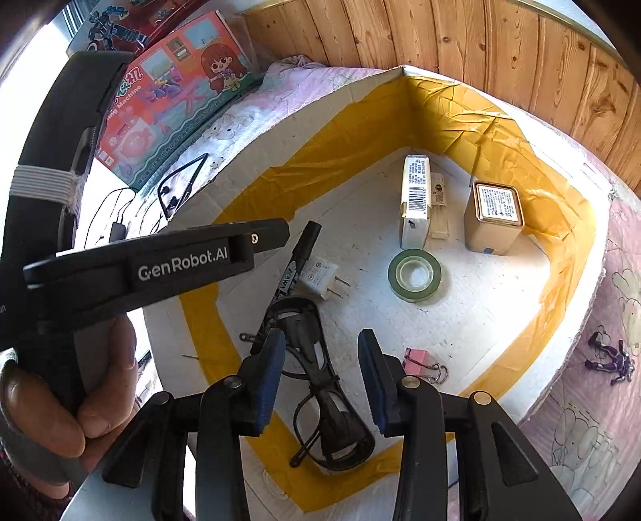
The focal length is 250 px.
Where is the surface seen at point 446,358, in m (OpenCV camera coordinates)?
(0.105, 0.072, 0.177)

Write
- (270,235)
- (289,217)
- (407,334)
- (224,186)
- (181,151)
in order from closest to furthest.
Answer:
1. (270,235)
2. (224,186)
3. (407,334)
4. (289,217)
5. (181,151)

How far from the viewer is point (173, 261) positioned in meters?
0.060

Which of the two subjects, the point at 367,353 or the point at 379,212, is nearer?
the point at 367,353

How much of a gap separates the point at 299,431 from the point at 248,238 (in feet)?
0.601

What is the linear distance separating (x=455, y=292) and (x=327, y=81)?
462 mm

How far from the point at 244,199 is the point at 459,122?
0.702 feet

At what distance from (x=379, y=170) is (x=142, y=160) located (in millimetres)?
583

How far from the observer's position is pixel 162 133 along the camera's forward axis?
0.460 meters

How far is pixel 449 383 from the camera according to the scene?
0.550 ft

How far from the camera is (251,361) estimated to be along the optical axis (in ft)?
0.283

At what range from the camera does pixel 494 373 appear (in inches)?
4.73

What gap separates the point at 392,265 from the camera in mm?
214

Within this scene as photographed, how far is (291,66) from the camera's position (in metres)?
0.456

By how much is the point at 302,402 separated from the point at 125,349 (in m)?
0.157

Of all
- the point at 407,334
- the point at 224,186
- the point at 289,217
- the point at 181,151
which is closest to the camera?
the point at 224,186

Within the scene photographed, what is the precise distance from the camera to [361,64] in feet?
1.306

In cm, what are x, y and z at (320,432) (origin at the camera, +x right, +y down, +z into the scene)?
(0.0, 12.5, 16.4)

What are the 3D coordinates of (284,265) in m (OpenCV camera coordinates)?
(-0.038, -0.006, 0.255)

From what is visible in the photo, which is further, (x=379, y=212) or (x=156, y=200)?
(x=156, y=200)

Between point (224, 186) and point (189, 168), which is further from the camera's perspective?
point (189, 168)

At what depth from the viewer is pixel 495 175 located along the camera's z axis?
183 millimetres

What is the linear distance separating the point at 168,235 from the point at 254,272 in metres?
0.207
